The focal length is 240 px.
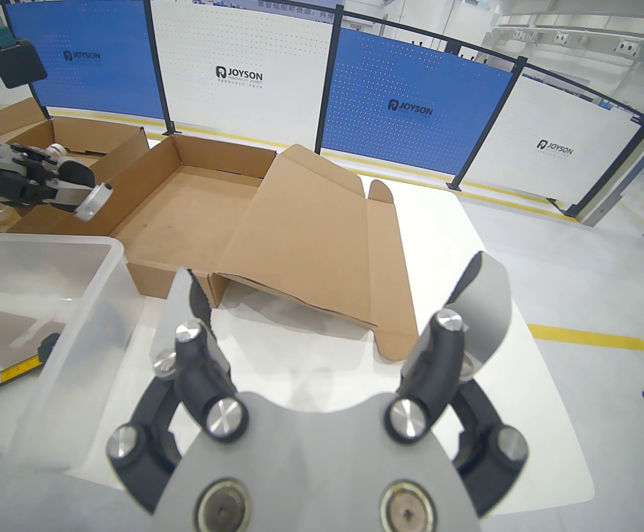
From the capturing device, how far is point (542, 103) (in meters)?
1.825

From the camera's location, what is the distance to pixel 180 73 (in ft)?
6.586

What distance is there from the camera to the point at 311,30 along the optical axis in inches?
68.53

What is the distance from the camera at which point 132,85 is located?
2097mm

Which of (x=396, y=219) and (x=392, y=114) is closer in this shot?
(x=396, y=219)

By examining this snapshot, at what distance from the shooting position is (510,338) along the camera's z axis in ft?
1.091

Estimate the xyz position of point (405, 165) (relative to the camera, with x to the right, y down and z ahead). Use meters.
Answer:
(0.854, -0.910, 2.399)

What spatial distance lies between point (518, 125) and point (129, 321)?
284.4 cm

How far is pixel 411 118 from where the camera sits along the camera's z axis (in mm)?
2085

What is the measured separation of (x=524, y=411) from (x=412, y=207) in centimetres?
39.3

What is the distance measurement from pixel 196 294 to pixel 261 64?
2.465 metres

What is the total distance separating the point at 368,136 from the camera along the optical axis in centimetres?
224.6

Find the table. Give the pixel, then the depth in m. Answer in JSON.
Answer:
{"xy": [302, 347], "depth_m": 0.282}

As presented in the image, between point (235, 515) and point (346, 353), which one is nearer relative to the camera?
point (235, 515)

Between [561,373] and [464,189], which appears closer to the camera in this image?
[561,373]

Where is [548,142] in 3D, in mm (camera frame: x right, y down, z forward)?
(2048, -1026, 2025)

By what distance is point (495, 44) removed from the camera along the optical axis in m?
2.243

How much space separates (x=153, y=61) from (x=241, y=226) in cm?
269.2
